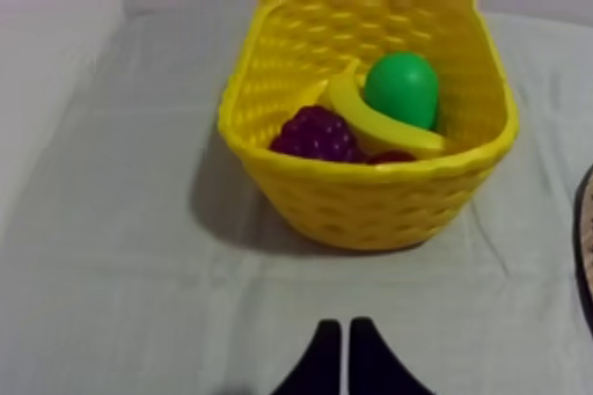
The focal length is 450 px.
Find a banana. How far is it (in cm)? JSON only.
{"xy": [378, 122], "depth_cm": 36.1}
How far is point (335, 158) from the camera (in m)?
0.317
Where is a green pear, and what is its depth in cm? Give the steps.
Location: (403, 87)
Edge pixels: (366, 78), (438, 96)
Size in pixels = √((438 - 366)² + (96 - 78)²) = 74 px
Real size ≈ 6.5 cm
Distance from the camera = focal length × real size / size in pixels = 450 × 6.5 / 74 = 39.5 cm
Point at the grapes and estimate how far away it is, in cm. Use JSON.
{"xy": [316, 133], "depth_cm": 32.2}
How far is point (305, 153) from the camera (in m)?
0.315
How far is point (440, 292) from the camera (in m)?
0.317
